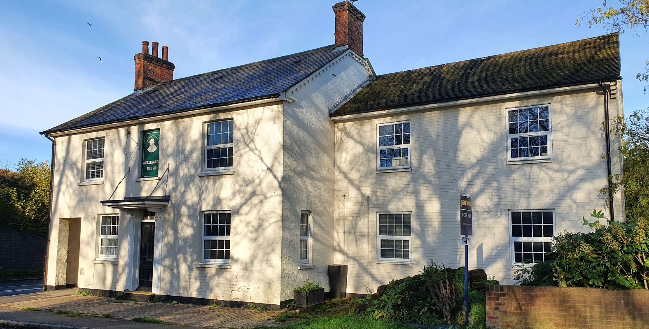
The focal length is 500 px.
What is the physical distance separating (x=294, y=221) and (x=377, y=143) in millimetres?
3792

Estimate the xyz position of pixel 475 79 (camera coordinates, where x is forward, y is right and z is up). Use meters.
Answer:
(15.92, 4.82, 2.73)

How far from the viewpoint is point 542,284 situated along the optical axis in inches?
362

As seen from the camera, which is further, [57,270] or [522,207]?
[57,270]

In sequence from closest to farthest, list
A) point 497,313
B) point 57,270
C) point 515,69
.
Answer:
point 497,313 < point 515,69 < point 57,270

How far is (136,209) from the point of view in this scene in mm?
16672

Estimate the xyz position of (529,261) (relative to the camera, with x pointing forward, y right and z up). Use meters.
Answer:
(12.85, 5.29, -2.50)

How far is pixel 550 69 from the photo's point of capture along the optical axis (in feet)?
47.6

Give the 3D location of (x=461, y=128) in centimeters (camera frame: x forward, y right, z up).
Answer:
(1456, 401, 104)

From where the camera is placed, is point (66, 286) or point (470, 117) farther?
point (66, 286)

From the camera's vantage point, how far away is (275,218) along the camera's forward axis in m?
13.8

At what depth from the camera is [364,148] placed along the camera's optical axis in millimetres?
16203

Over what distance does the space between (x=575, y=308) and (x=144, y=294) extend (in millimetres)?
12571

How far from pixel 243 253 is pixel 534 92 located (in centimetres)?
917

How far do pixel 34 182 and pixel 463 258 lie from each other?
26948 mm

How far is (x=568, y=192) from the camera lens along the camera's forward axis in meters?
12.9

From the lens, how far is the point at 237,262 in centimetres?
1439

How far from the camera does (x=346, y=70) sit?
18062mm

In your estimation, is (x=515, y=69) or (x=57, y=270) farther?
(x=57, y=270)

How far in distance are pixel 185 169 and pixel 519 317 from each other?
10934 millimetres

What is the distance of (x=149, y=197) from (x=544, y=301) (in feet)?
39.1

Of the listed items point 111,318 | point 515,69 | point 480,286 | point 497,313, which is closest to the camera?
point 497,313

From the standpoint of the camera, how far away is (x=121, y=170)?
1739 centimetres
